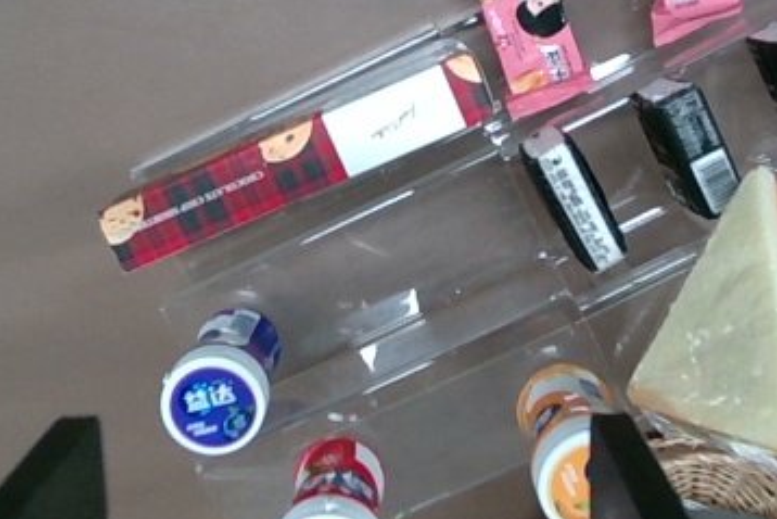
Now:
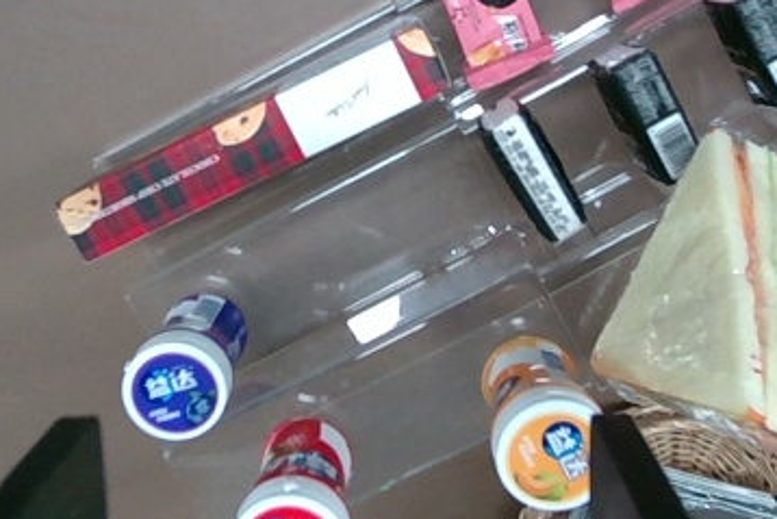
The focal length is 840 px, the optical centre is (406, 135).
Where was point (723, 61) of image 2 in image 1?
[762, 99]
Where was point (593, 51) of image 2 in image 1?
[634, 83]
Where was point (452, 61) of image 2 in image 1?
[495, 88]
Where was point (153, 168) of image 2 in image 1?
[196, 181]
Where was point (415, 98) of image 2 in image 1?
[460, 123]
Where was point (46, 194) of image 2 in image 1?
[82, 202]
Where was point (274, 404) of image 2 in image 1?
[307, 422]
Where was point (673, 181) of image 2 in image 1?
[715, 215]
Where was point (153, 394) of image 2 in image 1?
[191, 407]
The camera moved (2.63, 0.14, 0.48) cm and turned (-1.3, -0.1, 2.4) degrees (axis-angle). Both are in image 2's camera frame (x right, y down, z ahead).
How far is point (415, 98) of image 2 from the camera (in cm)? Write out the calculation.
In image 1: (460, 123)
Lens distortion: small
With the camera's turn undone = (460, 123) rotated by (1.3, 0.1, -2.4) degrees = (461, 102)
Disparity in x = 461 - 415 = 46 px
Pixels from centre = 461 - 406 = 55 px
Depth = (focal length * move right - pixels from centre * move ahead) / disparity = (840 * 2.63 - 55 * 0.48) / 46 = (2209.2 - 26.4) / 46 = 2182.8 / 46 = 47.5 cm
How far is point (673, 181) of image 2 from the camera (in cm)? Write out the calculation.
In image 1: (715, 215)
Lens distortion: small
With the camera's turn undone = (715, 215) rotated by (1.3, 0.1, -2.4) degrees = (719, 183)
Disparity in x = 719 - 673 = 46 px
Pixels from centre = 719 - 406 = 313 px
Depth = (focal length * move right - pixels from centre * move ahead) / disparity = (840 * 2.63 - 313 * 0.48) / 46 = (2209.2 - 150.24) / 46 = 2058.96 / 46 = 44.8 cm
